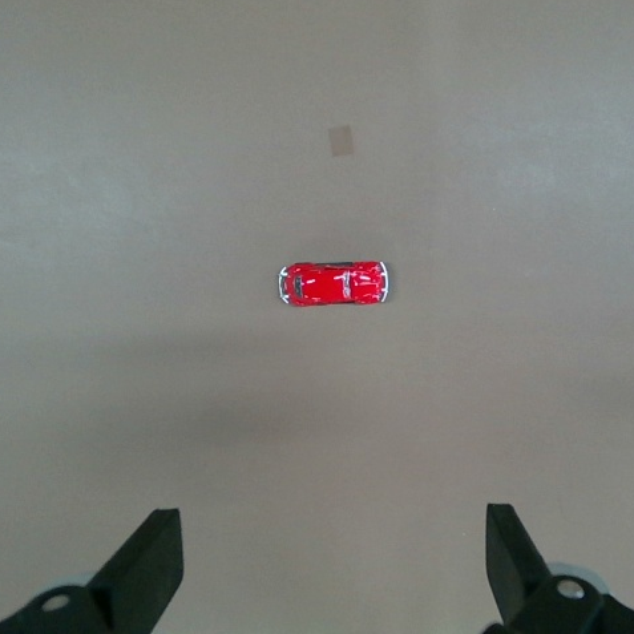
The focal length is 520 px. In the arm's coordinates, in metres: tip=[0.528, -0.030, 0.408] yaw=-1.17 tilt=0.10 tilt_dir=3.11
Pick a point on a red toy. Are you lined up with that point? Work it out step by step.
Red toy: at (331, 282)
Going straight down, the gripper lands at: (375, 310)
Offset right in the picture ~ -0.045 m
Offset up in the picture ~ 0.035 m
Picture right, in the arm's axes = (cos(yaw), sin(yaw)) = (cos(-1.17), sin(-1.17)) = (0.390, -0.921)
Picture up, in the arm's axes = (-sin(yaw), cos(yaw)) = (0.921, 0.390)
Move = offset right * picture right + offset up * picture up = -0.045 * (0.390, -0.921) + 0.035 * (0.921, 0.390) = (0.015, 0.055) m
Target = tip + move = (0.528, -0.030) + (0.015, 0.055) = (0.543, 0.025) m
Distance to move = sqrt(0.015**2 + 0.055**2) = 0.057 m
Lined up (within 0.02 m)? 0.057 >= 0.02, so no
